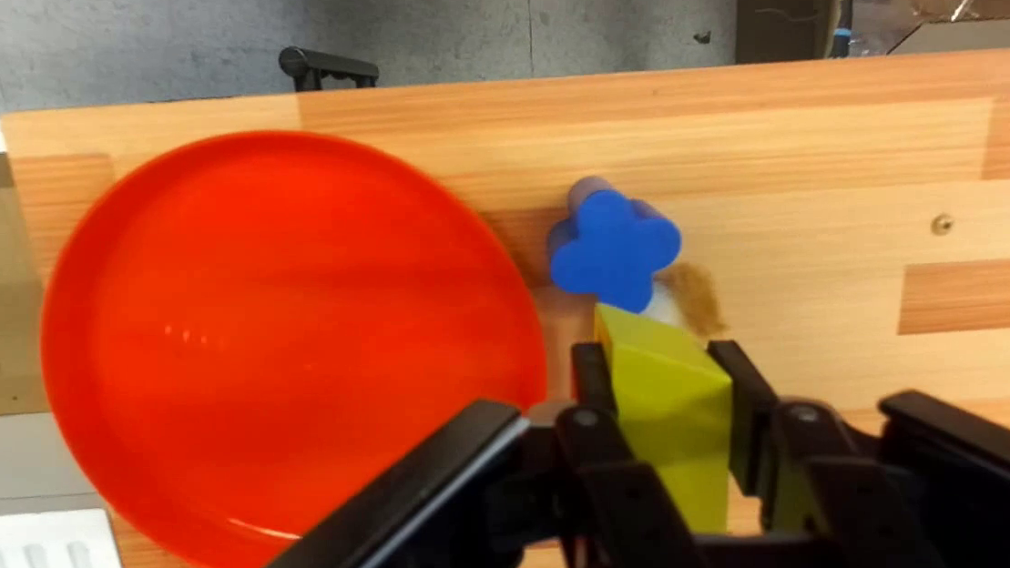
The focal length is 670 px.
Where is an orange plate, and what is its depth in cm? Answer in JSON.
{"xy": [278, 349], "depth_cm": 26.2}
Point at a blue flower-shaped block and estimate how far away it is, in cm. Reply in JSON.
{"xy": [615, 247], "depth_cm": 21.7}
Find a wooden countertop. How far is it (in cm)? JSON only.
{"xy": [832, 167], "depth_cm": 25.6}
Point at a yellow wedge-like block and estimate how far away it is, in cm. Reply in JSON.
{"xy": [671, 422], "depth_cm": 14.9}
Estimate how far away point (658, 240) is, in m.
0.22
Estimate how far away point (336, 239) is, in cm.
24.9
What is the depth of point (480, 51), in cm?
75.5
